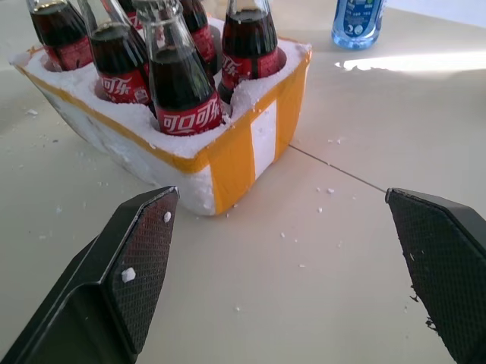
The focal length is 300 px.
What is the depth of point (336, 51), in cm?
45.5
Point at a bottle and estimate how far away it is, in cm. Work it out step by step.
Location: (357, 26)
Edge pixels: (335, 18), (380, 27)
Apparent size = √((380 − 335)² + (27 − 18)²) = 46 px
True size ≈ 6.8 cm
Depth = focal length × true size / apparent size = 300 × 6.8 / 46 = 44.3 cm
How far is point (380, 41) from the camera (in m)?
0.47
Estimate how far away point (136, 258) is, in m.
0.07
